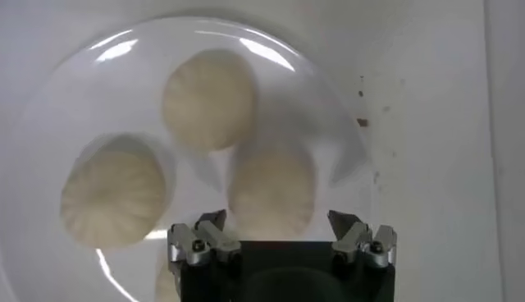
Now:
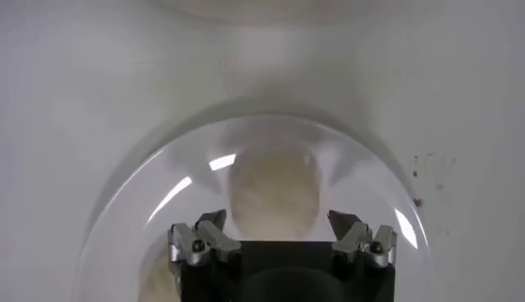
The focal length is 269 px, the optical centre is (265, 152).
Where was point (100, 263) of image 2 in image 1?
[20, 170]
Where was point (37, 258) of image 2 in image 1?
out of view
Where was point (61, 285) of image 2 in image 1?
out of view
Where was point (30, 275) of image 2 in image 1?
out of view
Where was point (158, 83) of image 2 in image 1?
out of view
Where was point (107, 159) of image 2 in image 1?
[33, 71]
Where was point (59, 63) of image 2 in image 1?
out of view
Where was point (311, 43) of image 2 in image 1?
out of view
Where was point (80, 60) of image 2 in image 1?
out of view
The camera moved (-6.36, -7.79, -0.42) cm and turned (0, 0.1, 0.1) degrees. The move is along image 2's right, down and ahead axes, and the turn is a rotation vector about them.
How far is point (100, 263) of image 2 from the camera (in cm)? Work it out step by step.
Same point in image 1: (20, 170)
Lens distortion: small
Without the rotation = (20, 170) rotated by (0, -0.1, -0.1) degrees = (19, 170)
Parallax in y = 170 - 263 = -93 px
Pixels from centre = 170 - 152 = 18 px
Depth = (focal length * move down - pixels from centre * move ahead) / parallax = (269 * (-7.79) - 18 * (-0.42)) / (-93) = (-2095.51 - (-7.56)) / (-93) = -2087.95 / (-93) = 22.5 cm
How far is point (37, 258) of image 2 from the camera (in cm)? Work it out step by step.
Same point in image 1: out of view, so can't triangulate
Depth: about 23.2 cm
